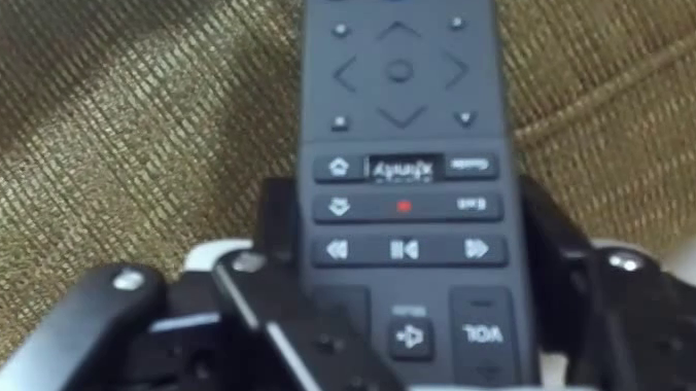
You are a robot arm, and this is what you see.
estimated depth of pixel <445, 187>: 15.0 centimeters
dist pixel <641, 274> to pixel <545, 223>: 2.2 centimeters
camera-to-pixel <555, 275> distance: 14.1 centimeters
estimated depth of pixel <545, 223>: 14.9 centimeters
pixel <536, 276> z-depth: 14.9 centimeters
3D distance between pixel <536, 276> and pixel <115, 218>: 17.1 centimeters
